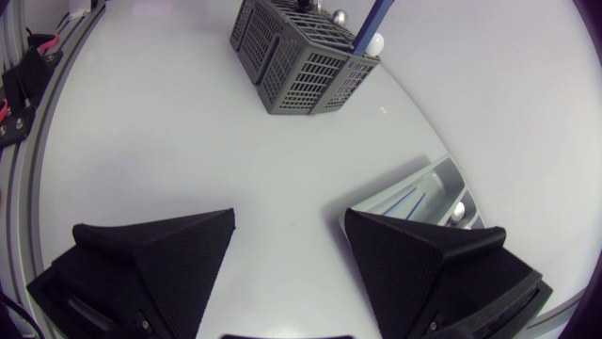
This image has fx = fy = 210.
- the organizer at (413,192) depth estimate (centimeters): 33.6
- depth to the basket at (301,57) (centimeters): 21.7
- the spot at (273,330) camera distance (centimeters): 14.4
- spatial distance the spot at (441,77) to the basket at (301,57) (centimeters): 58.9
- foreground pick, the spot at (440,209) vs the spot at (152,160): spot at (152,160)
